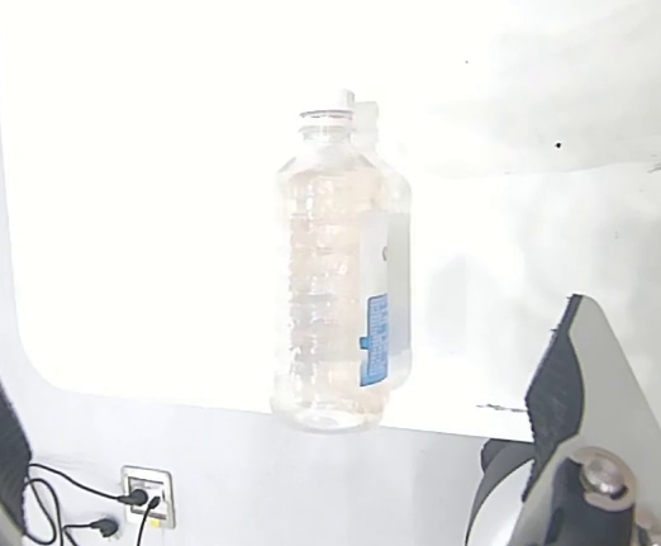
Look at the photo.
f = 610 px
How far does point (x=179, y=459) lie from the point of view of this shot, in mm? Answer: 1104 mm
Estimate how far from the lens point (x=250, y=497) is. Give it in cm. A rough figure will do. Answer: 107 cm
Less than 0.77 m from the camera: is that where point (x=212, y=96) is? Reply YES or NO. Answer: YES
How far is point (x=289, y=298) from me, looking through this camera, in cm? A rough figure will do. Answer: 33 cm
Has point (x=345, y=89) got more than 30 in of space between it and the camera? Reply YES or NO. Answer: NO
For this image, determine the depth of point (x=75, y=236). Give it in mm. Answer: 420 mm
